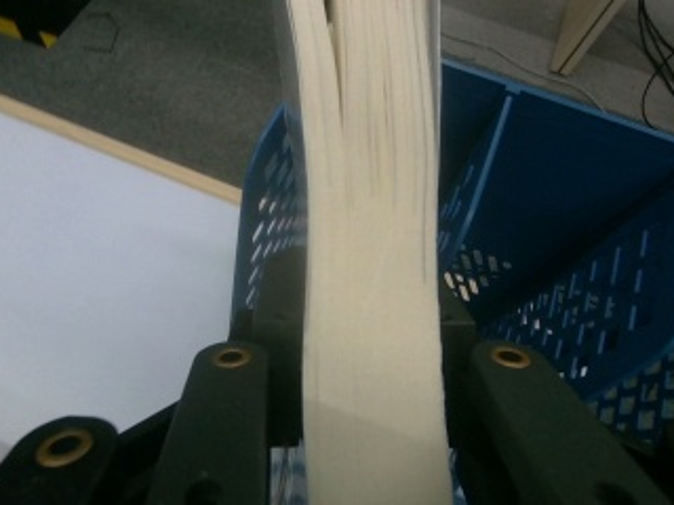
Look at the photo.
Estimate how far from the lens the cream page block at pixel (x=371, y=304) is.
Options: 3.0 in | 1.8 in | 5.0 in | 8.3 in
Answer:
3.0 in
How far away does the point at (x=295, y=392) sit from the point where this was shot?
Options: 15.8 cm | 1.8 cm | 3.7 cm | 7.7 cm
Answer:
7.7 cm
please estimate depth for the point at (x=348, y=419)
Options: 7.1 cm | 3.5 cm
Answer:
7.1 cm
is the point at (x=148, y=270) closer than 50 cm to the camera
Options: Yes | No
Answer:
Yes
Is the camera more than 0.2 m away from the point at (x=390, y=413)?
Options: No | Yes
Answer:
No
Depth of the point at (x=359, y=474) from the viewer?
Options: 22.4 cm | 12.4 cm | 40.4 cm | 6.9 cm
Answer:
6.9 cm
